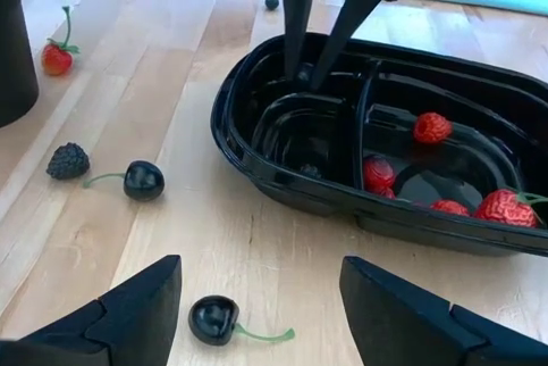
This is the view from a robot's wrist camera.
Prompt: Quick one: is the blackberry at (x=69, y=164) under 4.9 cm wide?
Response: yes

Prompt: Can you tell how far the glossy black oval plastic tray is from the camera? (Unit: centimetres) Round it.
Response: 28 cm

